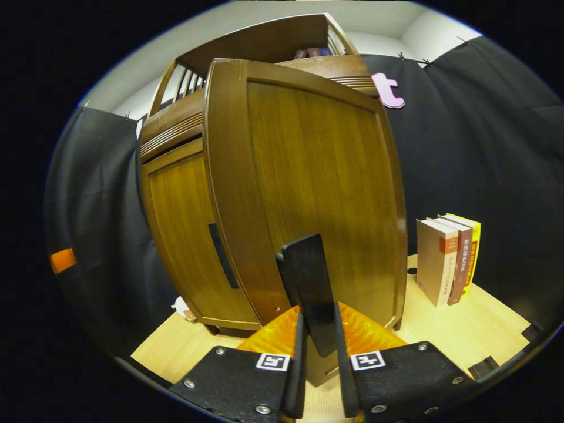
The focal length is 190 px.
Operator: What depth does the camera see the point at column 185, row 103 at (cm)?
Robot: 33.4 centimeters.
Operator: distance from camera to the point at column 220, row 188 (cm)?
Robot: 14.6 centimeters.
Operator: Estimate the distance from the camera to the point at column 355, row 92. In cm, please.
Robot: 22.4 centimeters.
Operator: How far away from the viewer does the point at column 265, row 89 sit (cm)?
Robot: 16.0 centimeters.
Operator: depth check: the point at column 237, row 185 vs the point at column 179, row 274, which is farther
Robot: The point at column 179, row 274.
